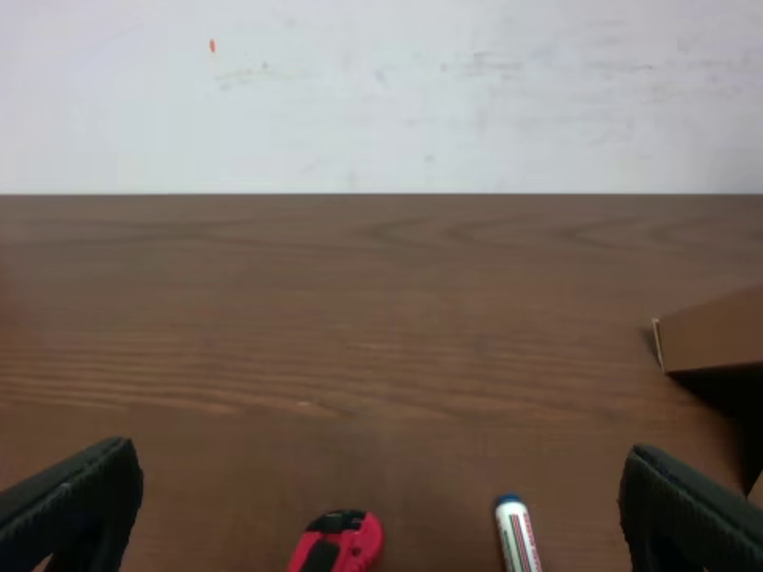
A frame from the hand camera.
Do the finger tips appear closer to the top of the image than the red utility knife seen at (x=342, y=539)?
Yes.
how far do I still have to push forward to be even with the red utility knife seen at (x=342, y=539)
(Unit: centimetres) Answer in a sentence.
The gripper's remaining advance to be level with the red utility knife seen at (x=342, y=539) is 9.6 centimetres.
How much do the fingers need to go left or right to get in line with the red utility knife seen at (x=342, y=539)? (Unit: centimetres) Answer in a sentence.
I need to move sideways to line up with the red utility knife seen at (x=342, y=539), and the move is 1.6 centimetres to the left.
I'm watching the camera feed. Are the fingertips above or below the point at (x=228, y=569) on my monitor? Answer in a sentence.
The fingertips appear above the point at (x=228, y=569) in the frame.
